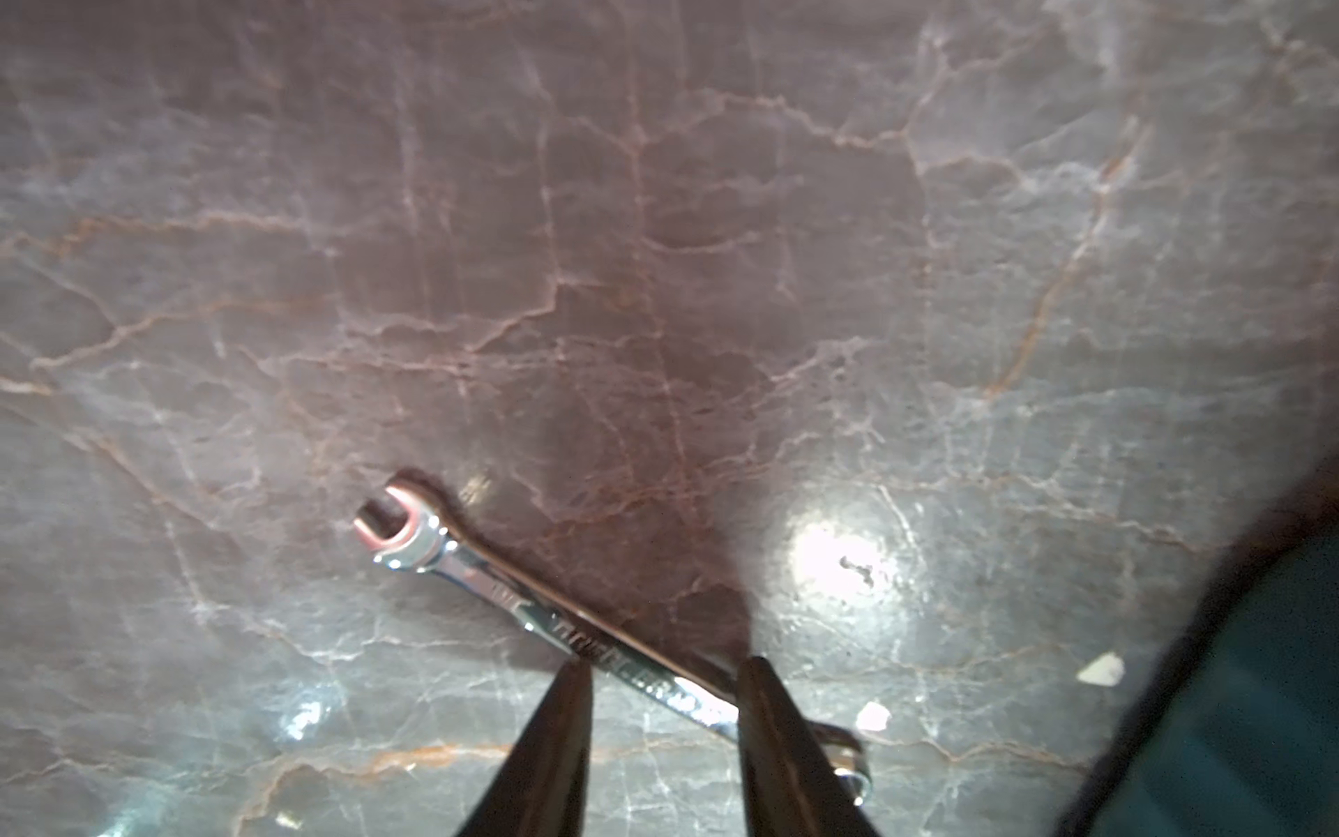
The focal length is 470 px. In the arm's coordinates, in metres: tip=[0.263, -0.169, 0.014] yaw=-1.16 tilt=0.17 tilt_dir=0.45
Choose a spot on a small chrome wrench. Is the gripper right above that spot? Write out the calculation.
Small chrome wrench: pixel (508, 587)
Spot straight below the gripper: (666, 660)
Offset right in the image ~ -0.032 m
Offset up in the image ~ 0.016 m
Image right, in the arm's axes = (cos(yaw), sin(yaw)) = (cos(-1.16), sin(-1.16)) = (0.399, -0.917)
Image up, in the arm's axes = (-sin(yaw), cos(yaw)) = (0.917, 0.399)
Move = offset right * image right + offset up * image up = -0.032 * (0.399, -0.917) + 0.016 * (0.917, 0.399) = (0.002, 0.036) m
New position = tip + move = (0.263, -0.169) + (0.002, 0.036) = (0.265, -0.133) m
Distance to move = sqrt(0.002**2 + 0.036**2) = 0.036 m
Lined up (within 0.02 m)? 0.036 >= 0.02, so no
